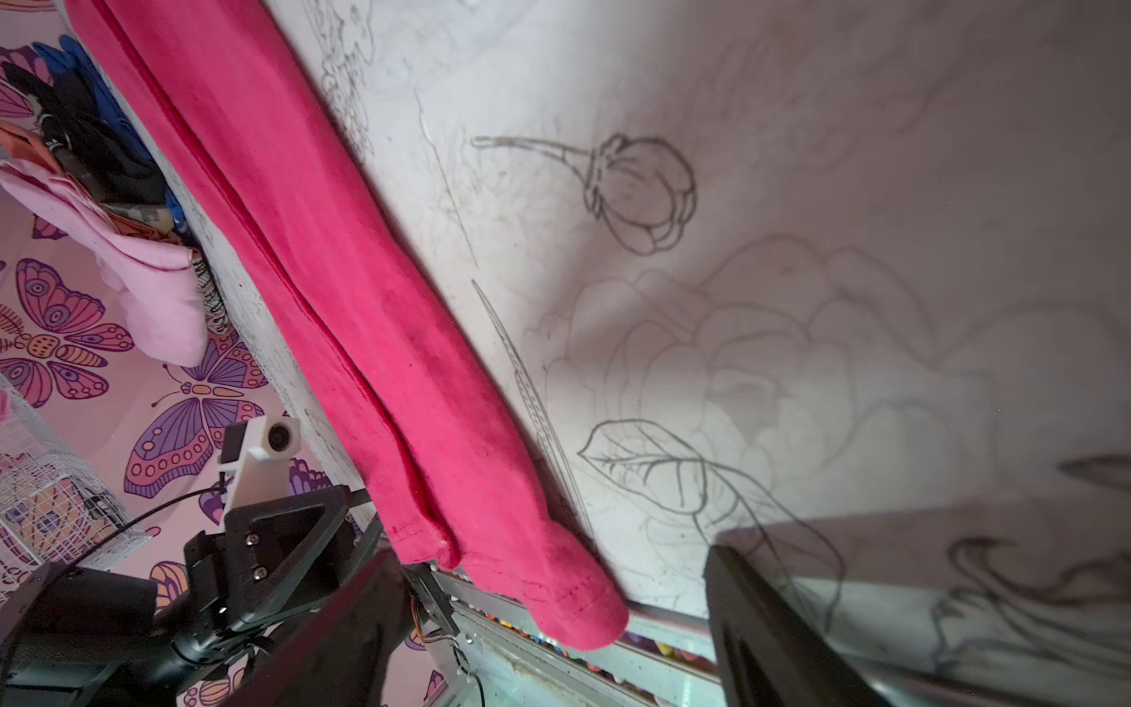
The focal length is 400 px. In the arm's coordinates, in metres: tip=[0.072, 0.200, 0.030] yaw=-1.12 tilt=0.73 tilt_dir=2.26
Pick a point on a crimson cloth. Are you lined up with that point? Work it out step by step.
Crimson cloth: pixel (198, 62)
Where the gripper would land, going straight down: (623, 494)
Gap right in the image ~ -0.210 m
Gap up in the image ~ 0.090 m
Image right, in the arm's axes = (cos(yaw), sin(yaw)) = (cos(-1.12), sin(-1.12)) = (0.436, -0.900)
Image up, in the arm's axes = (-sin(yaw), cos(yaw)) = (0.900, 0.436)
Move = gap right * image right + gap up * image up = -0.210 * (0.436, -0.900) + 0.090 * (0.900, 0.436) = (-0.011, 0.228) m
New position = tip + move = (0.072, 0.200) + (-0.011, 0.228) = (0.061, 0.428) m
Distance to move = sqrt((-0.011)**2 + 0.228**2) = 0.228 m
Lined up (within 0.02 m)? 0.228 >= 0.02, so no
